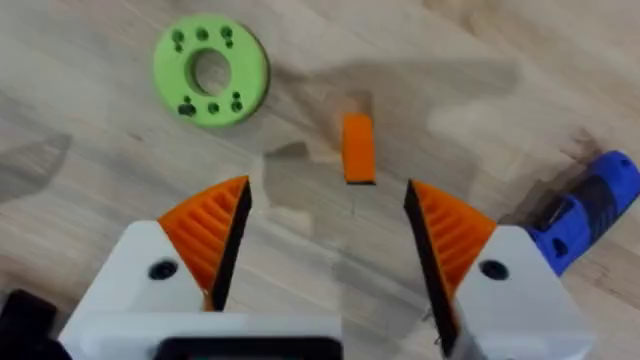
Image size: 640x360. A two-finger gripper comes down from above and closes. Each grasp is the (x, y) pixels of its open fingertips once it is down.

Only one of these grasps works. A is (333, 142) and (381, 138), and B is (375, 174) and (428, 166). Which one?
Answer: A

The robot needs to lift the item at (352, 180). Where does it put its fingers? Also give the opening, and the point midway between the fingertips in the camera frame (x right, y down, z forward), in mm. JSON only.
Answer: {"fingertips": [[328, 147], [385, 147]], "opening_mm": 41, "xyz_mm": [24, -20, 263]}

